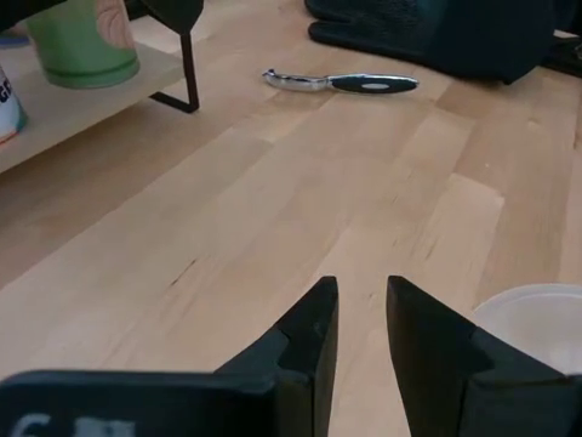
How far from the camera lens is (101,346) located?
20.5 cm

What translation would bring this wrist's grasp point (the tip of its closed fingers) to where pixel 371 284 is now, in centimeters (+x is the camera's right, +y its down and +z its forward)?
(3.1, 2.0, 13.1)

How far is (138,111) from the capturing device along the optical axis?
1.184 ft

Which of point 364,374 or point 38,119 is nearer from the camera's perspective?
point 364,374

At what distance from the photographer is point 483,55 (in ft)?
1.430

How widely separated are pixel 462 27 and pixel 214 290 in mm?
428

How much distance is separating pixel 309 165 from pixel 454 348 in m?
0.264

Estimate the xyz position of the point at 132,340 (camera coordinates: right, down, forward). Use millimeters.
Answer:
(-81, 63, 208)

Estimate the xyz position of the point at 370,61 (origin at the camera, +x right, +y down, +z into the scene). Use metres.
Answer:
(0.096, -0.190, 0.469)

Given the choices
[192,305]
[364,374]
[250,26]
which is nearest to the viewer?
[364,374]

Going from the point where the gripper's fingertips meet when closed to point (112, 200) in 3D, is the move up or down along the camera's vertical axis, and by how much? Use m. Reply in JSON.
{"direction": "up", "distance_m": 0.032}

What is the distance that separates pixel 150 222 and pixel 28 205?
8.1 cm

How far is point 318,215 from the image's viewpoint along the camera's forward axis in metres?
0.280

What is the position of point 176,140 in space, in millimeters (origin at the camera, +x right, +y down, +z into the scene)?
(-94, -64, 333)

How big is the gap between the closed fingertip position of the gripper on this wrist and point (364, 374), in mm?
110

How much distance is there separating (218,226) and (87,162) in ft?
0.397

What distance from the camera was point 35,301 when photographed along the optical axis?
0.221m

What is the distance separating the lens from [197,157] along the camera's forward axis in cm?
31.9

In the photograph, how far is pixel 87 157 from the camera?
0.310m

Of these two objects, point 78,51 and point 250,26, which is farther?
point 250,26

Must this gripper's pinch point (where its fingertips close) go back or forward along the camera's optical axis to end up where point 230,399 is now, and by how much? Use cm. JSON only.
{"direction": "back", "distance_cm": 7.2}

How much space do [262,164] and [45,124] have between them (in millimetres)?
145

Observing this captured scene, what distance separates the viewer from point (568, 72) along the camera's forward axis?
48.4 cm

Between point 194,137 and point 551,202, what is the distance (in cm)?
30.0

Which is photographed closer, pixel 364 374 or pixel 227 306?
pixel 364 374

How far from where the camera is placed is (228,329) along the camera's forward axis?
214 mm

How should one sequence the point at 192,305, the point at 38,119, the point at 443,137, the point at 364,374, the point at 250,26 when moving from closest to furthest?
1. the point at 364,374
2. the point at 192,305
3. the point at 38,119
4. the point at 443,137
5. the point at 250,26
